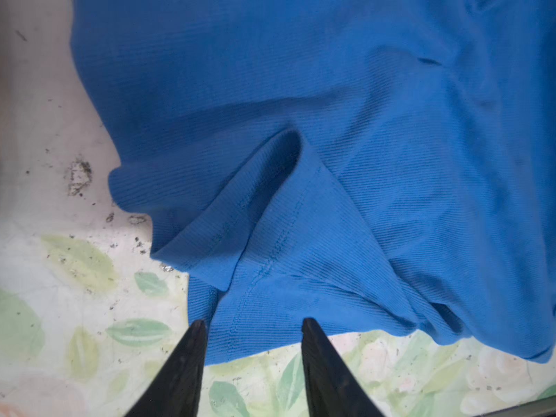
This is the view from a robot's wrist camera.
Q: From where this photo was taken, how far away is the stitched hem at (255, 275)? Measure in centimetres. Roughly is fine.
A: 13cm or so.
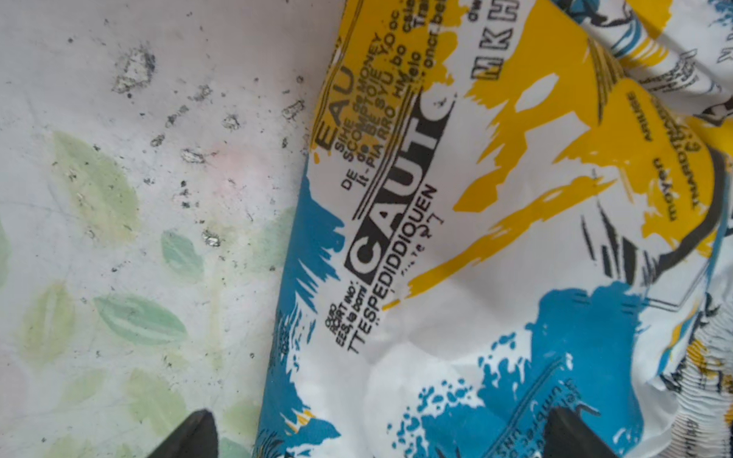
Q: From where this photo was taken, how far away is the cloth at (509, 168)? Measure in centimetres. Roughly is fine.
A: 12cm or so.
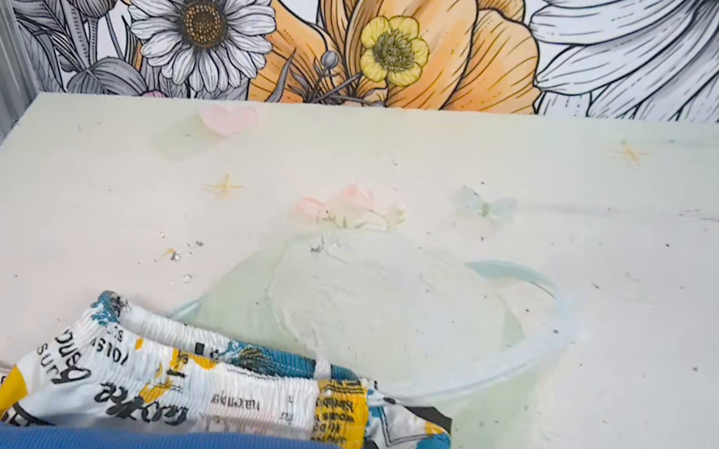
Q: From where this photo was taken, how far away is the spot at (154, 177)? Measure in centimetres. Roughly is fine.
A: 40cm or so.
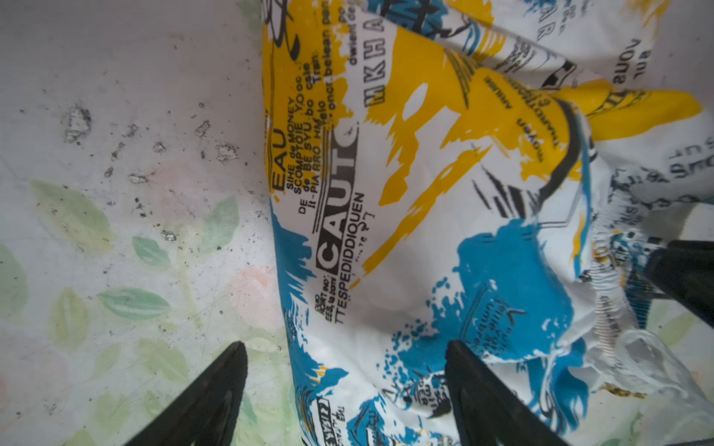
Q: From where this photo was taken, how far away is the spot at (580, 126)? Measure in centimetres. Roughly is fine.
A: 11cm or so.
